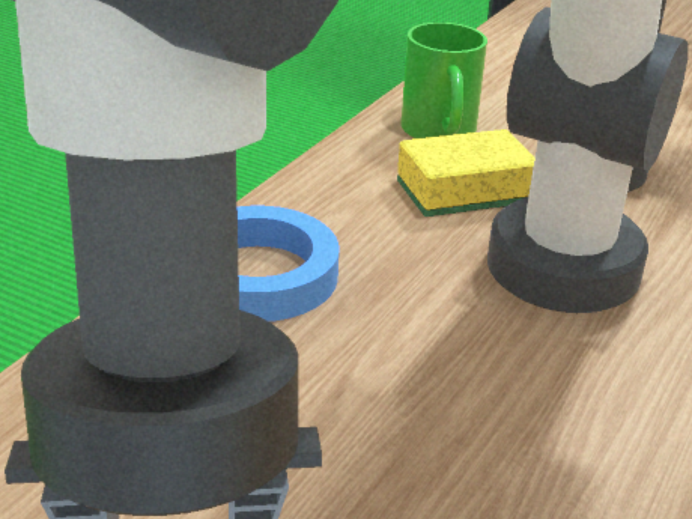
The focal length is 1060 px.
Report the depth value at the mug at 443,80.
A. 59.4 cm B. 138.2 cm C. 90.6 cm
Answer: C
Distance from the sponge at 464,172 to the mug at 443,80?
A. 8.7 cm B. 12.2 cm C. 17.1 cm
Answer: B
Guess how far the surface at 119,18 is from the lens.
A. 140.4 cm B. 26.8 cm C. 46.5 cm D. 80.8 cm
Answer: B
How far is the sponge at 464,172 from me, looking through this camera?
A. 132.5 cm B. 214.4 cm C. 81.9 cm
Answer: C
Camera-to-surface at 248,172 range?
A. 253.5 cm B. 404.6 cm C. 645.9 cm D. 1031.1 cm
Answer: A
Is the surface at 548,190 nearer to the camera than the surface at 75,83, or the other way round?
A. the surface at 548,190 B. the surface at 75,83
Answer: B
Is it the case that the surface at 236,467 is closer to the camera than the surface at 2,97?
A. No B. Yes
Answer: B
